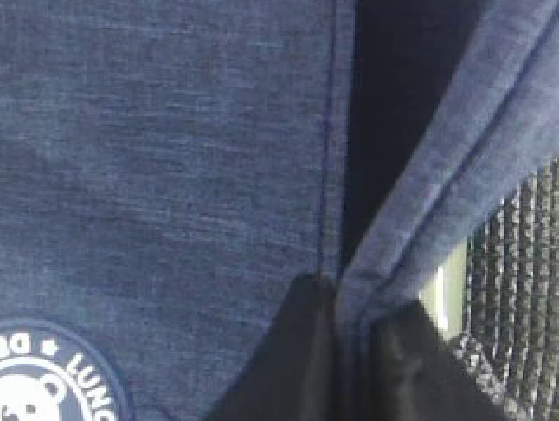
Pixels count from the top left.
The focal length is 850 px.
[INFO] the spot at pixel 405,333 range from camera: 10 cm
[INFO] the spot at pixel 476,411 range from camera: 9 cm
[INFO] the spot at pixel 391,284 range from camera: 11 cm
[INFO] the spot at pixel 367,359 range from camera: 10 cm
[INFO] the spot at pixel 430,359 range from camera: 10 cm
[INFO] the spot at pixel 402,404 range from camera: 9 cm
